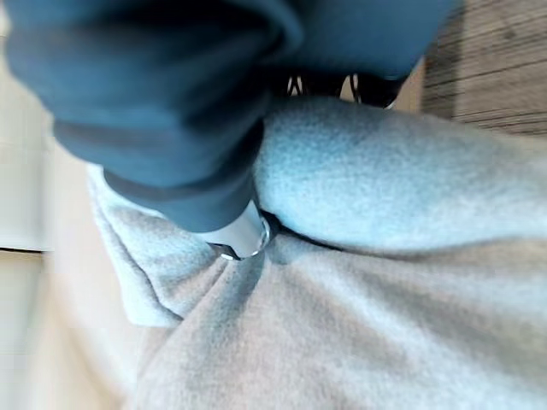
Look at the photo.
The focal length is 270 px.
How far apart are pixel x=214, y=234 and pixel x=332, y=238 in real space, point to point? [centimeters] 3.7 centimetres.
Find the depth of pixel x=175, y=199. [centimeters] 6.8 centimetres.
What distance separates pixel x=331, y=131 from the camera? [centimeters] 7.9 centimetres.
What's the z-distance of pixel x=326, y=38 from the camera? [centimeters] 6.7 centimetres.
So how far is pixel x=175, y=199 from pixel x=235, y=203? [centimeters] 1.7 centimetres.
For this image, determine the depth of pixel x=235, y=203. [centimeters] 7.6 centimetres.
